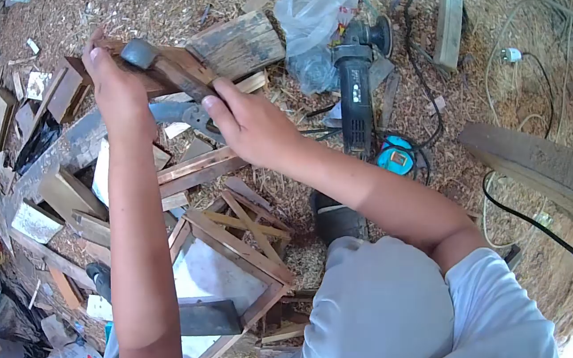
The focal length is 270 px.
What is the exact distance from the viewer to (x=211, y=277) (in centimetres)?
42.0

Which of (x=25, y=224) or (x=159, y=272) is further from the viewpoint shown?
(x=25, y=224)

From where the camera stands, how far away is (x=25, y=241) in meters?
0.722

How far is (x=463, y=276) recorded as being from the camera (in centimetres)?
18.4

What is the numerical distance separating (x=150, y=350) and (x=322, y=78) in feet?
1.758

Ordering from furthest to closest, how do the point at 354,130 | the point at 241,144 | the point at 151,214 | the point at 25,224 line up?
1. the point at 25,224
2. the point at 354,130
3. the point at 241,144
4. the point at 151,214

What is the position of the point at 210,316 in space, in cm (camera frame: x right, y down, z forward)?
(-12.4, 23.3, 40.5)

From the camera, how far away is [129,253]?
0.242 metres

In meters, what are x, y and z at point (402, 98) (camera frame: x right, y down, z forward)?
(0.250, -0.174, 0.530)

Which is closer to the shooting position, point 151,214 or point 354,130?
point 151,214

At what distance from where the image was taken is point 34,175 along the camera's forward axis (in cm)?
57.1

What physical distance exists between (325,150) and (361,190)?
0.065 m

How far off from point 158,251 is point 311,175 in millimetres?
195

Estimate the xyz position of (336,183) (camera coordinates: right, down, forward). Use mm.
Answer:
(59, 5, 316)

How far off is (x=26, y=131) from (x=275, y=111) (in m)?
0.824

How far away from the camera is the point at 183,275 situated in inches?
16.83

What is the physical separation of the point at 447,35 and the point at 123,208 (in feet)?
2.002

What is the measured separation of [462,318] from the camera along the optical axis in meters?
0.150

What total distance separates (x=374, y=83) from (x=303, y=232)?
14.87 inches

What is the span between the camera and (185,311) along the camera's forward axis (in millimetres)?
413

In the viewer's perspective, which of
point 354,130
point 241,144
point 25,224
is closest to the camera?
point 241,144

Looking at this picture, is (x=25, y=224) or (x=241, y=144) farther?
(x=25, y=224)

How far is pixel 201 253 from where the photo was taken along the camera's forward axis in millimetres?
411
